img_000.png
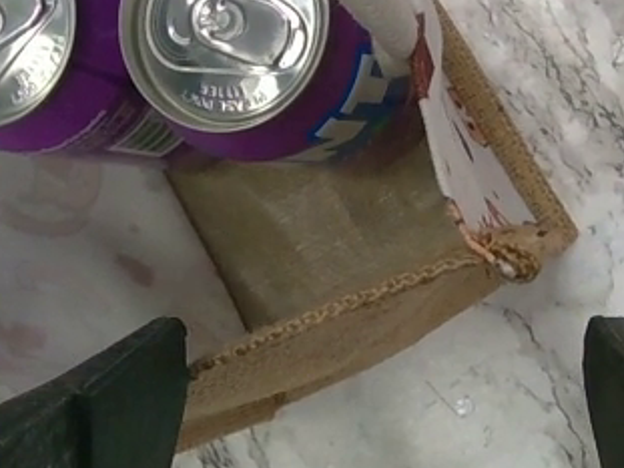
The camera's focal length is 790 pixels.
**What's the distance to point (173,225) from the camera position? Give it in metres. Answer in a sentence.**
Point (173,225) lies at roughly 0.31 meters from the camera.

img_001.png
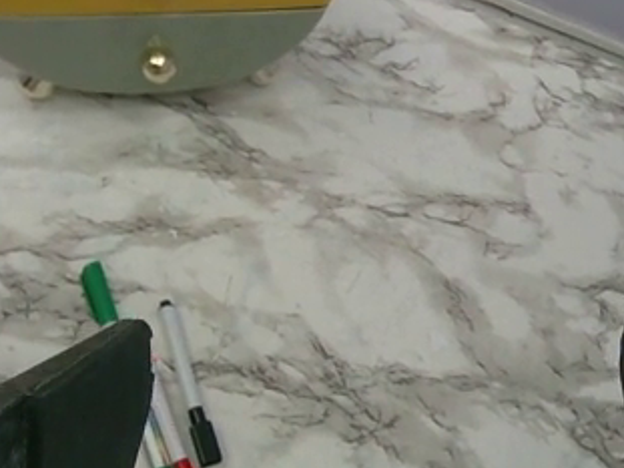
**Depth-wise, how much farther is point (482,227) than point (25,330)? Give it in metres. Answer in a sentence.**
From the camera, point (482,227) is more distant than point (25,330) by 0.08 meters.

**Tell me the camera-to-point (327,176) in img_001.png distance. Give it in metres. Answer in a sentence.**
The estimated depth of point (327,176) in img_001.png from the camera is 0.57 meters.

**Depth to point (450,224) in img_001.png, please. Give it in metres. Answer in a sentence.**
The depth of point (450,224) in img_001.png is 0.57 meters.

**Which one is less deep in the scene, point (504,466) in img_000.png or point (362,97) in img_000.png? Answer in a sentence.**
Of point (504,466) in img_000.png and point (362,97) in img_000.png, the lower depth value goes to point (362,97) in img_000.png.

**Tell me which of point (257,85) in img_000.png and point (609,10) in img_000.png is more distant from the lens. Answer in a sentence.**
Between point (609,10) in img_000.png and point (257,85) in img_000.png, the one that lies farther from the camera is point (609,10) in img_000.png.

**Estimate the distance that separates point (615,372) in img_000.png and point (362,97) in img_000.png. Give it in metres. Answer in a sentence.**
Point (615,372) in img_000.png and point (362,97) in img_000.png are 0.11 meters apart.

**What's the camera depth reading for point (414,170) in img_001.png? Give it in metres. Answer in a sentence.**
The z-distance from the camera to point (414,170) in img_001.png is 0.59 meters.

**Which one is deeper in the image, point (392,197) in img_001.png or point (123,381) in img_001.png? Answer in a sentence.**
Ranking point (123,381) in img_001.png and point (392,197) in img_001.png by depth, the farther comes out as point (392,197) in img_001.png.

